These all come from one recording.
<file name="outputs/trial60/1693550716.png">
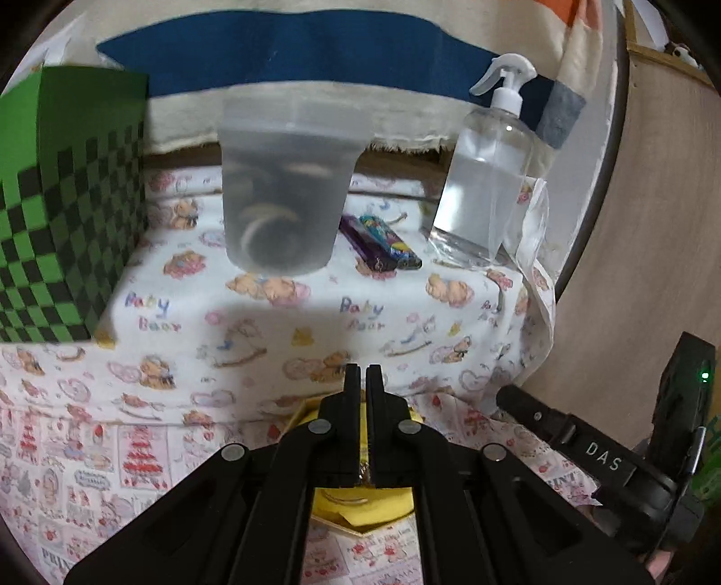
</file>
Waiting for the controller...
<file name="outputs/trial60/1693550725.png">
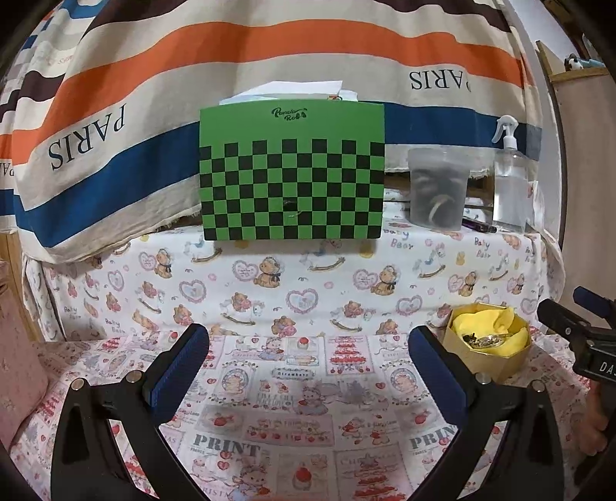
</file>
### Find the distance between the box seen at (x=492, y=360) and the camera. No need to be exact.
0.17 m.

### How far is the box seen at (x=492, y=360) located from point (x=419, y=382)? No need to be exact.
0.09 m.

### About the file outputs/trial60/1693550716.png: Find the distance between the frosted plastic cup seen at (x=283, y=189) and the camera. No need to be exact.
0.13 m.

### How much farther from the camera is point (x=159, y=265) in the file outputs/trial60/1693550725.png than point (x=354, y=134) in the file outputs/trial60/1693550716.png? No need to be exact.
0.12 m.

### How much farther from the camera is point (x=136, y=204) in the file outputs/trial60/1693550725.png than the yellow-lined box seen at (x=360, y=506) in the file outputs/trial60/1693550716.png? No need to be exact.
0.08 m.

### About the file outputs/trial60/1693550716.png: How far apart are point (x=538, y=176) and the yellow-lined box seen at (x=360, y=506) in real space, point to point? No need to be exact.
0.32 m.

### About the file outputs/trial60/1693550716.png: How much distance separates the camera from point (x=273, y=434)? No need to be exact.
0.21 m.

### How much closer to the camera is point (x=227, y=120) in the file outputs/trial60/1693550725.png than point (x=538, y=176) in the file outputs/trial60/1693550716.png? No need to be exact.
0.04 m.

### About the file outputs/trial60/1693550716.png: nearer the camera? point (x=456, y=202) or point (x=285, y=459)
Point (x=285, y=459).

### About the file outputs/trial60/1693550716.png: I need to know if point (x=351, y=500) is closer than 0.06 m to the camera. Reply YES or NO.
NO.

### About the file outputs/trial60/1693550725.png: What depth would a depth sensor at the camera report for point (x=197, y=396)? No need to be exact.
0.18 m.

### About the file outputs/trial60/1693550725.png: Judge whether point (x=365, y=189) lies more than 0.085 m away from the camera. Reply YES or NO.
YES.

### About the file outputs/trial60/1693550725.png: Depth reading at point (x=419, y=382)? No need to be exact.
0.20 m.

